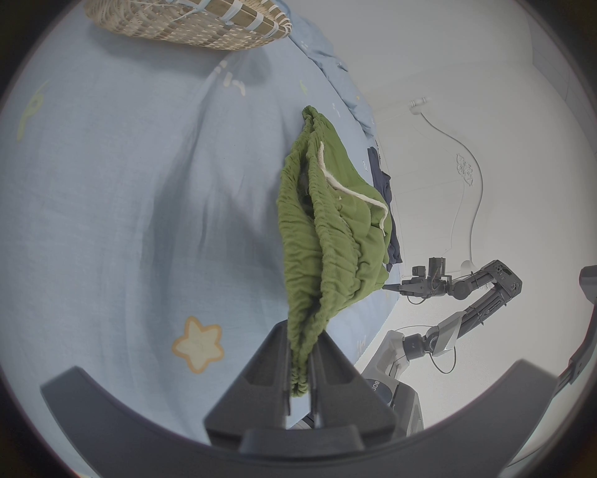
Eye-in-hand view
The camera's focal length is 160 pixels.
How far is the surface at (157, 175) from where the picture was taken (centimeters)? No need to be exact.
8 centimeters
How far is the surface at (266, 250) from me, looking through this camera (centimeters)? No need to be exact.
14 centimeters
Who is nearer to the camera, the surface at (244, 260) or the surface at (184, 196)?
the surface at (184, 196)
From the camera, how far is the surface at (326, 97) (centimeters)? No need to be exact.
37 centimeters
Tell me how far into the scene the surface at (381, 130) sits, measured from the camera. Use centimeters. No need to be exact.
106 centimeters
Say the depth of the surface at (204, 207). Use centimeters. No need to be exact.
10 centimeters
